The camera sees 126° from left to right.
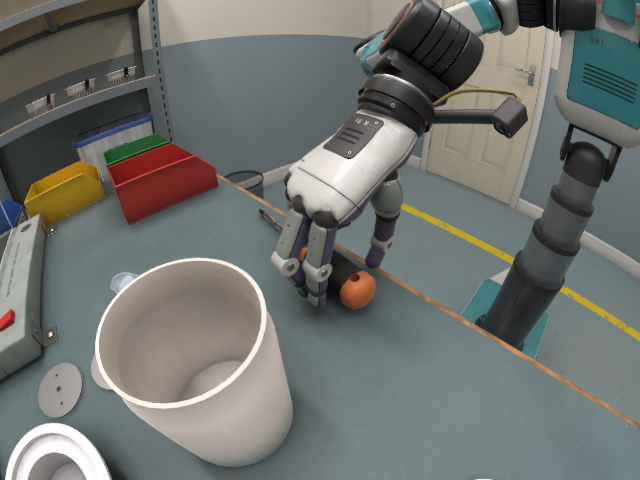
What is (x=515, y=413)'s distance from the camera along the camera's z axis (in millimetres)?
158

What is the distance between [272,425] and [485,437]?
148mm

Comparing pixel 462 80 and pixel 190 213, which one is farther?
pixel 190 213

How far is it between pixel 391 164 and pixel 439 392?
170 millimetres

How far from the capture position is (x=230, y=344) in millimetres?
192

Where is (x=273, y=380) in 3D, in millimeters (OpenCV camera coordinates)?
(-21, 62, 119)

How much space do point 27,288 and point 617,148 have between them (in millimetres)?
961

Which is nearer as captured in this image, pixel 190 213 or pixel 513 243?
pixel 190 213

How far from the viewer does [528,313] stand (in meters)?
0.62

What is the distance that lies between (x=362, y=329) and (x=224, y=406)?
15.9 cm

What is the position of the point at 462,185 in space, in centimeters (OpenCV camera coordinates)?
(117.3, -44.9, 218.2)

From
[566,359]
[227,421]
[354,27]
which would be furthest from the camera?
[354,27]

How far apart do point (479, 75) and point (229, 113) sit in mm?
1769

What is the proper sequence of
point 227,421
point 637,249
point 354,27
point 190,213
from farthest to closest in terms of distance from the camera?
point 354,27 > point 637,249 > point 190,213 > point 227,421

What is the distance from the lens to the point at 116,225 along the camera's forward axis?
1.211ft

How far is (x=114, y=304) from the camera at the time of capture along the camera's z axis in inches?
4.58

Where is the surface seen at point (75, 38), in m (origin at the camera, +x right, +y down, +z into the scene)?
(-1.196, -0.985, 0.818)

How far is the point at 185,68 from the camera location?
1.34 m

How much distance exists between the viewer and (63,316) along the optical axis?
0.23 meters

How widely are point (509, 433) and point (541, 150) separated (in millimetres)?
2137

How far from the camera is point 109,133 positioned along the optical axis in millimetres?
941

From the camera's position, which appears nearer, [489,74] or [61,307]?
[61,307]

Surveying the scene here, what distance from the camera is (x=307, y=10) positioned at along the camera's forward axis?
1.64m
